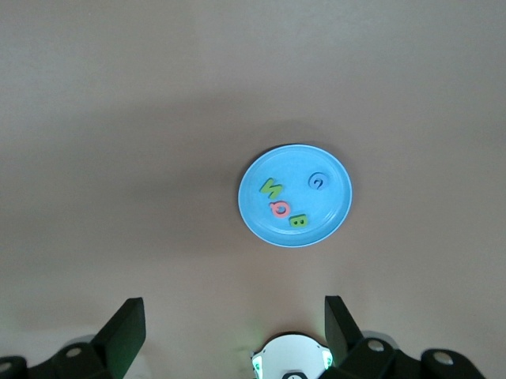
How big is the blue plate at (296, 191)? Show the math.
Physical span ≈ 19.9 cm
Edges: (238, 195), (351, 195)
Apparent span = 351 - 238 = 113 px
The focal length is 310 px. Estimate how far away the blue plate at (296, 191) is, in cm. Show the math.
Depth = focal length · physical span / apparent span = 310 · 19.9 / 113 = 54.6 cm
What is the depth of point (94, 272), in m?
0.636
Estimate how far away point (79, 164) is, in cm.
54.1
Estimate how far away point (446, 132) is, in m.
0.513
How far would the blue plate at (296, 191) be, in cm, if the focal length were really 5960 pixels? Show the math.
Depth = focal length · physical span / apparent span = 5960 · 19.9 / 113 = 1049.6 cm
